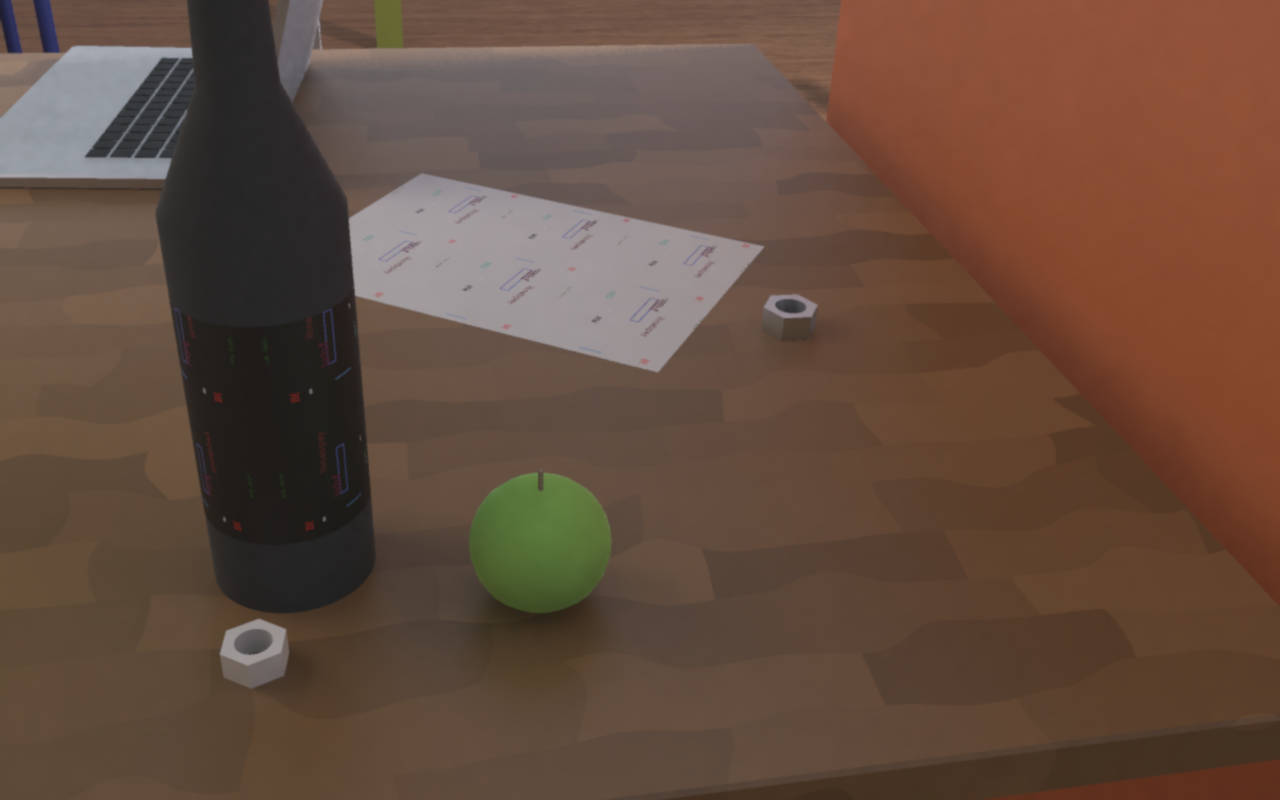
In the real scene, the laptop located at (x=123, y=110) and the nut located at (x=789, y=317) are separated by sixty-five centimetres, point to point.
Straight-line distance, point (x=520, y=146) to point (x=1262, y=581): sixty-eight centimetres.
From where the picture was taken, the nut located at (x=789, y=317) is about eighty-three centimetres away.
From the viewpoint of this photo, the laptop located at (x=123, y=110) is one hundred eleven centimetres away.
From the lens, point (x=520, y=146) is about one hundred twelve centimetres away.
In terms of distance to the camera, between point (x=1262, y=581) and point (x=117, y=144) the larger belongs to point (x=117, y=144).
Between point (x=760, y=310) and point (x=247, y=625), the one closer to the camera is point (x=247, y=625).
